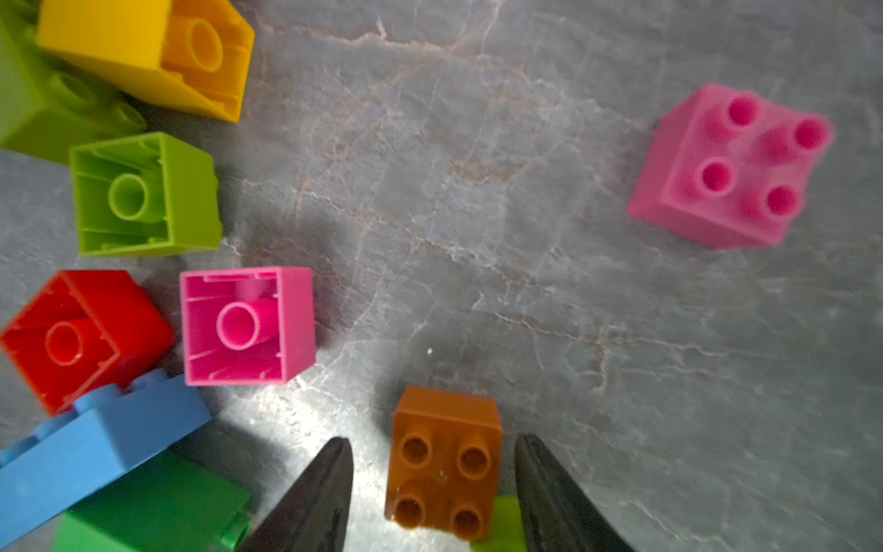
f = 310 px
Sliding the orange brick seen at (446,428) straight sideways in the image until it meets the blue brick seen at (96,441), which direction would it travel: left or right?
left

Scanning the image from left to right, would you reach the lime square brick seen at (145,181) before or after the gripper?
before

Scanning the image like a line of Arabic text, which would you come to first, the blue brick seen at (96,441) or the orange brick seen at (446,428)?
the orange brick

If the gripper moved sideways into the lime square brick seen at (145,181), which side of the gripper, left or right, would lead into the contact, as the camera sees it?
left

